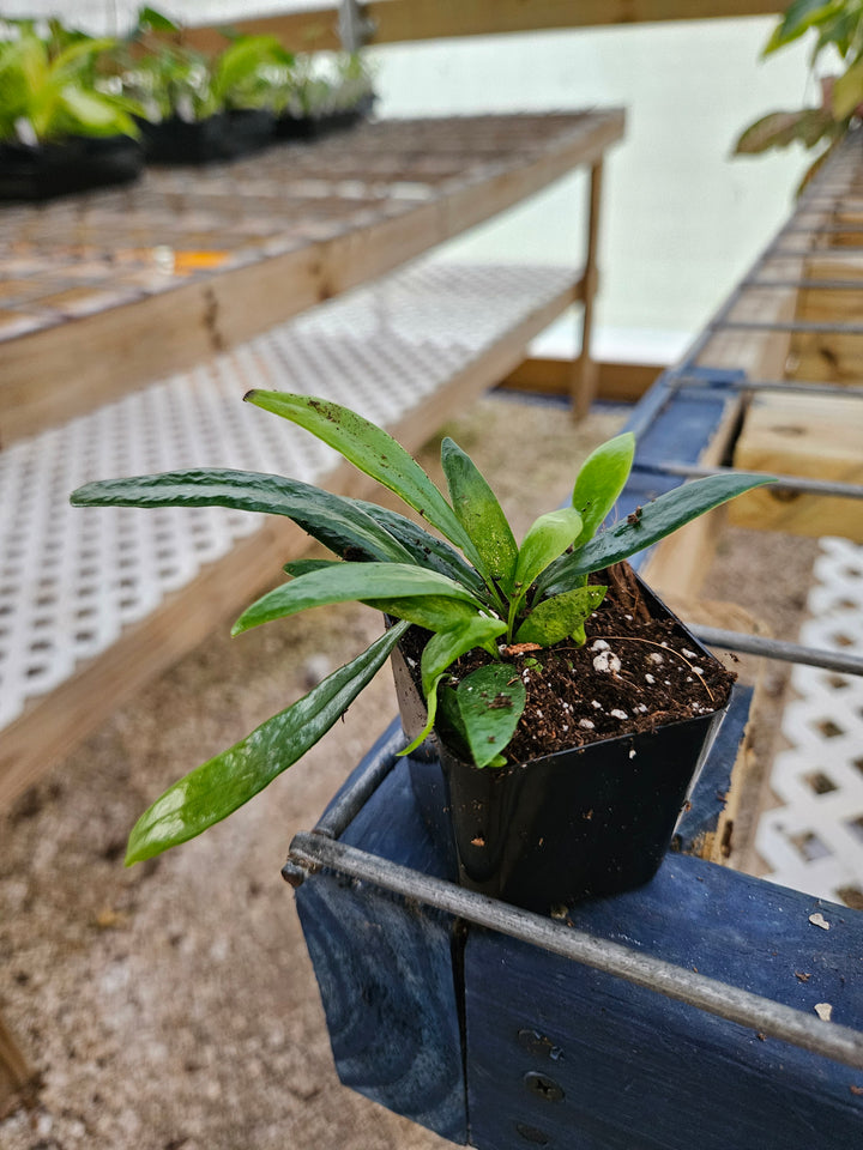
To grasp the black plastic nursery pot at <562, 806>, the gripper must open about 4 inches.
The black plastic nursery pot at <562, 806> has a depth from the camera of 10 inches.
